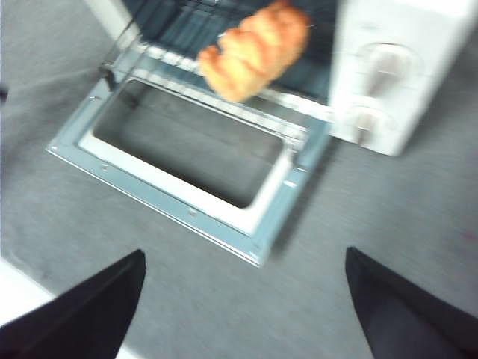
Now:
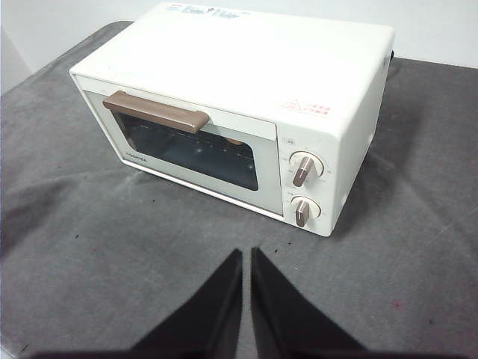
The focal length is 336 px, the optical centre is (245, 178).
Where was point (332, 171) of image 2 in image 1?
[429, 74]
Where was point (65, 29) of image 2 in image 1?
out of view
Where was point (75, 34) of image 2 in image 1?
out of view
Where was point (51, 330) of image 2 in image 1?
[73, 256]
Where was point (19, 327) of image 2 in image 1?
[37, 253]
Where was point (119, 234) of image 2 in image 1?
[132, 148]
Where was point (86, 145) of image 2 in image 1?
[79, 33]
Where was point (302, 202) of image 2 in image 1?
[369, 115]
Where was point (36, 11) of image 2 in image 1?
out of view
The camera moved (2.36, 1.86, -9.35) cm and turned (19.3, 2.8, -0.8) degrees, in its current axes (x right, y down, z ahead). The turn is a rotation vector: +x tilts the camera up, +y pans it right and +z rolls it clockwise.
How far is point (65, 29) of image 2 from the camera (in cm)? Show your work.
Same point in image 1: out of view, so can't triangulate
Estimated depth ≈ 106.8 cm
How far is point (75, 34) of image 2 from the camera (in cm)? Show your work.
Same point in image 1: out of view, so can't triangulate
Estimated depth ≈ 106.6 cm
